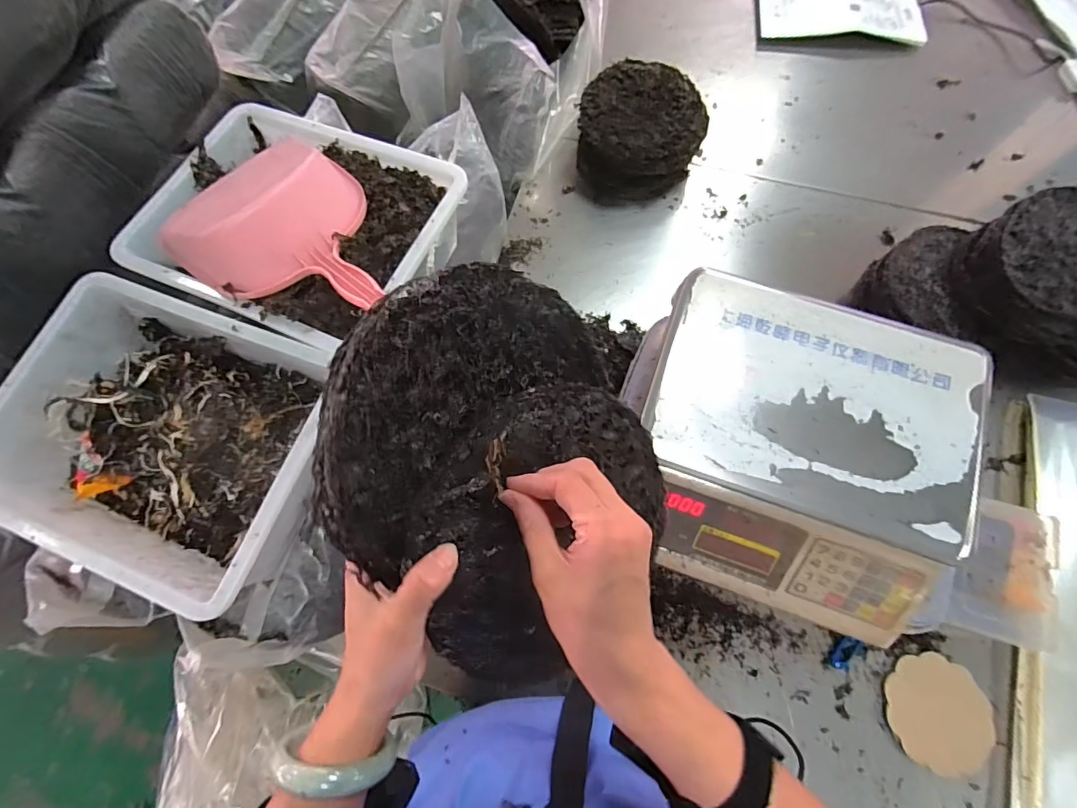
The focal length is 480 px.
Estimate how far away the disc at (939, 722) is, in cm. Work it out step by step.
Edges: (939, 653), (939, 775)
Physical size: about 16.4 cm
Size in the image = 775 - 653 = 122 px
Depth = focal length * physical size / size in the image = 480 * 16.4 / 122 = 64.5 cm
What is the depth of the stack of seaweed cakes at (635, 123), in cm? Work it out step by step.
Edges: (639, 60), (639, 203)
Physical size: about 26.5 cm
Size in the image = 203 - 60 = 143 px
Depth = focal length * physical size / size in the image = 480 * 26.5 / 143 = 89.0 cm
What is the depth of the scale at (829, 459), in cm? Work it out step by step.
Edges: (622, 397), (977, 511)
Physical size: about 40.3 cm
Size in the image = sqrt((977 - 622)^2 + (511 - 397)^2) = 373 px
Depth = focal length * physical size / size in the image = 480 * 40.3 / 373 = 51.9 cm
